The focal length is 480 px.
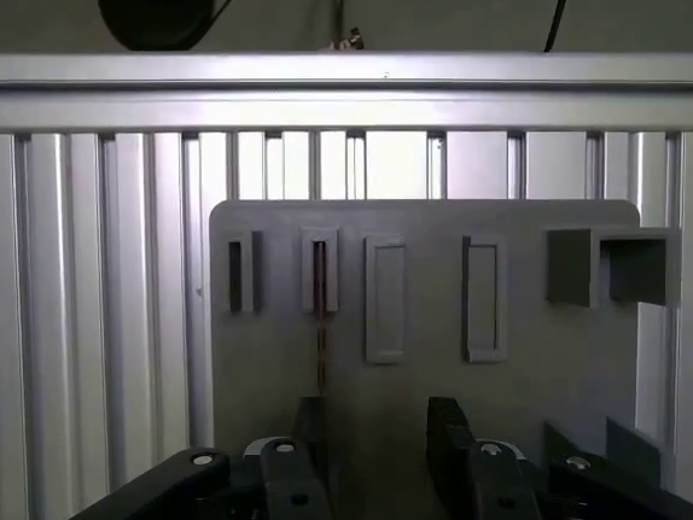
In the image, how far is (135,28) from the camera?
0.99 meters

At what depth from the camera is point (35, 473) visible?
0.750ft

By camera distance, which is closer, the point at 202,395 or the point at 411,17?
the point at 202,395

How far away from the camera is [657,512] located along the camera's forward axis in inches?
3.50

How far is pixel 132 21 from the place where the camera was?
0.99 m

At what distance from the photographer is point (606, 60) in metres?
0.24

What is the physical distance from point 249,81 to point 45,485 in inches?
8.74

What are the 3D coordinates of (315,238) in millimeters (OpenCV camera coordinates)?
(-13, -9, 202)

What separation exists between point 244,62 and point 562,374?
215 millimetres

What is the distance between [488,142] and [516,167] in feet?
0.06

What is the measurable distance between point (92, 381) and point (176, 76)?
0.15m

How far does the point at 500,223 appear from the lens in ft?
0.75

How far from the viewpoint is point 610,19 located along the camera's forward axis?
1.06 meters

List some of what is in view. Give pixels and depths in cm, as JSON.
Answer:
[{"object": "tray", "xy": [420, 381], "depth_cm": 22.8}]

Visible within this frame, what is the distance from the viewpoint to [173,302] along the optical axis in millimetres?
230

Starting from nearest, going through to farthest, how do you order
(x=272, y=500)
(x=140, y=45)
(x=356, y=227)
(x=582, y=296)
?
1. (x=272, y=500)
2. (x=582, y=296)
3. (x=356, y=227)
4. (x=140, y=45)

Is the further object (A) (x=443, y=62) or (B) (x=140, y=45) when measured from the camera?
(B) (x=140, y=45)

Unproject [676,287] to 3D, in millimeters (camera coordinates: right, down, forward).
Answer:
(135, 11, 196)
